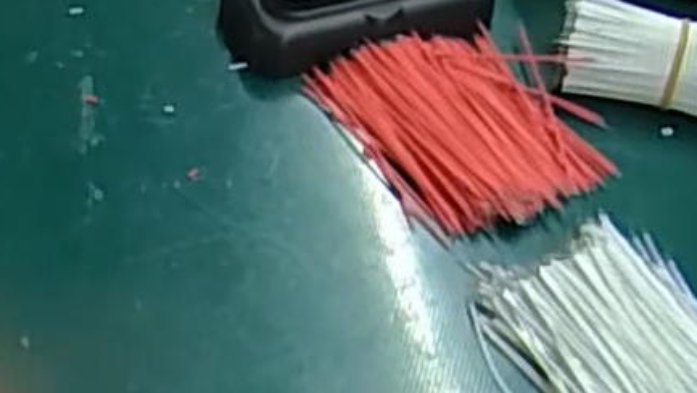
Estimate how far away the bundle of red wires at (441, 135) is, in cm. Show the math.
Opposite edges: (381, 41), (531, 221)
True span: about 8.7 cm
Span in pixels = sqrt((531 - 381)^2 + (221 - 41)^2) = 234 px
Focal length: about 1060 px
Distance = focal length * true span / span in pixels = 1060 * 8.7 / 234 = 39.4 cm
